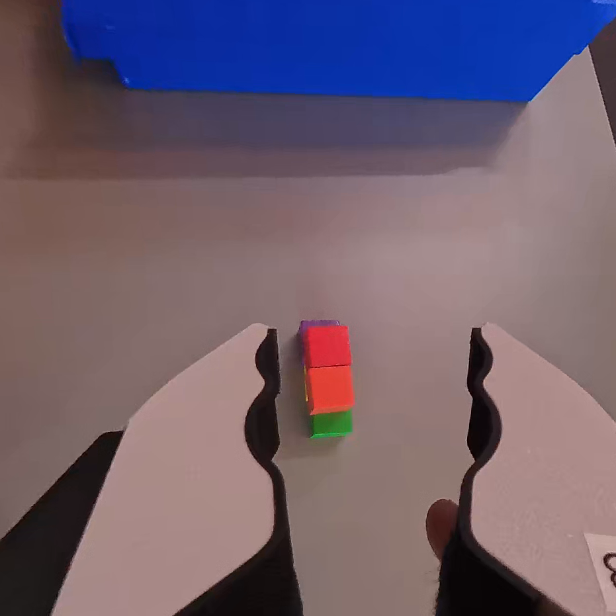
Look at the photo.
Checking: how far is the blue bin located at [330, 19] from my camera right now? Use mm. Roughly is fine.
Somewhere near 291 millimetres.
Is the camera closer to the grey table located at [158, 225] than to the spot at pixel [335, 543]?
no
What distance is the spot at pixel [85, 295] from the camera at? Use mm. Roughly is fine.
I'd estimate 298 millimetres.
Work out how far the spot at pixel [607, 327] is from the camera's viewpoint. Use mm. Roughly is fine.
The camera is 328 millimetres from the spot at pixel [607, 327].
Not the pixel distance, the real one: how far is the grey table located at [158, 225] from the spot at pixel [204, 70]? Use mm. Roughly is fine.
I get 91 millimetres.
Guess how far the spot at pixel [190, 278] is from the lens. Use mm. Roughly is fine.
Maybe 307 millimetres.
